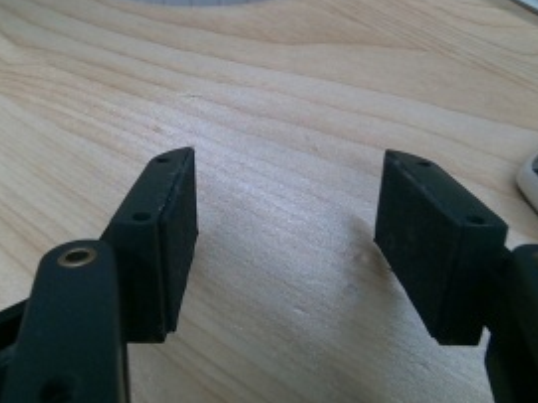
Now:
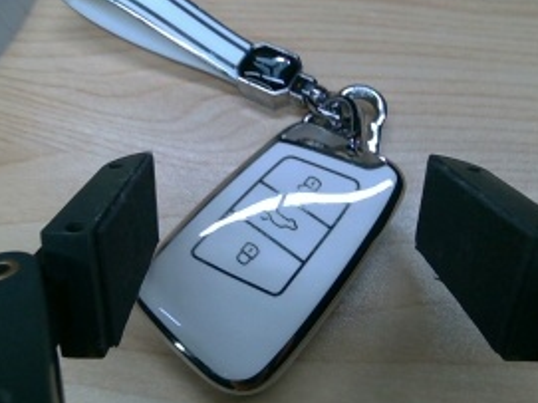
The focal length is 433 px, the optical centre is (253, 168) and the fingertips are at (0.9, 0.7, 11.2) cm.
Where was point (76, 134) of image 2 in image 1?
[437, 40]
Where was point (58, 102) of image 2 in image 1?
[418, 11]
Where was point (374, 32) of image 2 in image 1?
out of view
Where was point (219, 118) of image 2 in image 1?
out of view
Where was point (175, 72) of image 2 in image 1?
[529, 18]
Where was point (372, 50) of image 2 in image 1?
out of view
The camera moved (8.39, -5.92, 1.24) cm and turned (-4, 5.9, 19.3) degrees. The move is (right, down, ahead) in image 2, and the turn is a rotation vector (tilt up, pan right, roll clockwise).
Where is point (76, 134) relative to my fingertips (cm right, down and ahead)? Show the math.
In image 1: (437, 40)
Lens distortion: small
Corrected for the turn = (437, 40) rotated by (4, -5.9, -19.3) degrees = (335, -35)
Shift in x = 335 - 76 = 259 px
Pixels from centre = 335 - 253 = 82 px
Depth = (focal length · move right - pixels from centre · move ahead) / shift = (433 · 8.39 - 82 · 1.24) / 259 = (3632.87 - 101.68) / 259 = 3531.19 / 259 = 13.6 cm
Right of the camera = (x - centre x) · depth / focal length = (76 - 253) · 13.6 / 433 = -5.6 cm
Down from the camera = (y - centre y) · depth / focal length = (134 - 168) · 13.6 / 433 = -1.1 cm
From the fingertips = (right, down, depth) - fingertips = (-5.6, -1.1, 13.6) - (0.9, 0.7, 11.2) = (-6.5, -1.8, 2.4) cm
Between the fingers? no
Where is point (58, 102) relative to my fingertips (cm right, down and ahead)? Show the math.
In image 1: (418, 11)
Lens distortion: small
Corrected for the turn = (418, 11) rotated by (4, -5.9, -19.3) degrees = (308, -58)
Shift in x = 308 - 58 = 250 px
Pixels from centre = 308 - 253 = 55 px
Depth = (focal length · move right - pixels from centre · move ahead) / shift = (433 · 8.39 - 55 · 1.24) / 250 = (3632.87 - 68.2) / 250 = 3564.67 / 250 = 14.3 cm
Right of the camera = (x - centre x) · depth / focal length = (58 - 253) · 14.3 / 433 = -6.4 cm
Down from the camera = (y - centre y) · depth / focal length = (102 - 168) · 14.3 / 433 = -2.2 cm
From the fingertips = (right, down, depth) - fingertips = (-6.4, -2.2, 14.3) - (0.9, 0.7, 11.2) = (-7.3, -2.9, 3.1) cm
Between the fingers? no
